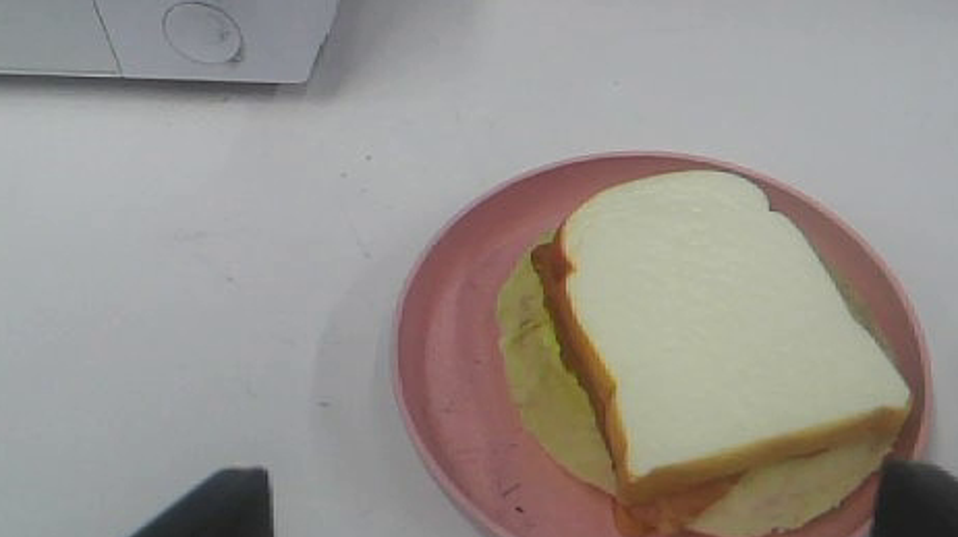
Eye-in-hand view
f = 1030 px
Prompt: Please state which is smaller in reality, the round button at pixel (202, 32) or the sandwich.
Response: round button

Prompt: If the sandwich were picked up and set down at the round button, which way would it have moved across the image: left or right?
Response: left

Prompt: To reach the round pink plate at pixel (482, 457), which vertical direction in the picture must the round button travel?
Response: down

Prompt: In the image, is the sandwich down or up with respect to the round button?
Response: down

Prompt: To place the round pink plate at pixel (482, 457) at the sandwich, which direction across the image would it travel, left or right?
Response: right

